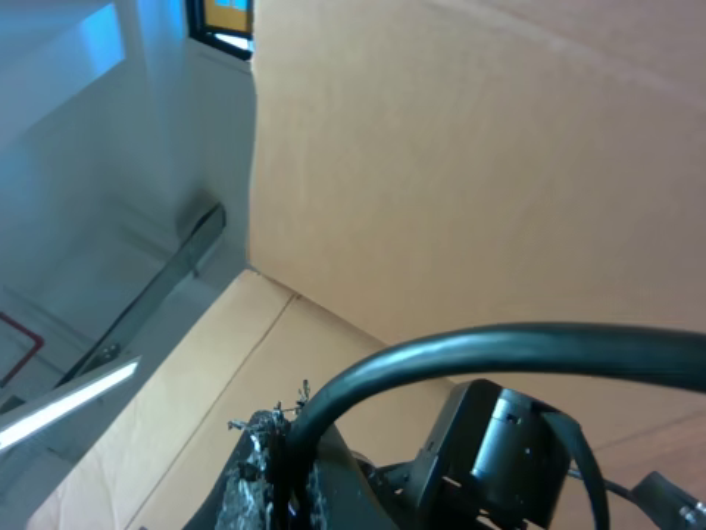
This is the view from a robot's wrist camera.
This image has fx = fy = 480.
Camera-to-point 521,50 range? I'd estimate 0.465 m.
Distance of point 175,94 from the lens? Maybe 3.442 m.
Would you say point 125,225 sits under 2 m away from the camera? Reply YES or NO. NO
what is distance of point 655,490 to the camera Maybe 0.270 m.
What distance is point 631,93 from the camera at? It's about 0.451 m away.
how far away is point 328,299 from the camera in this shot That's 1.008 m.
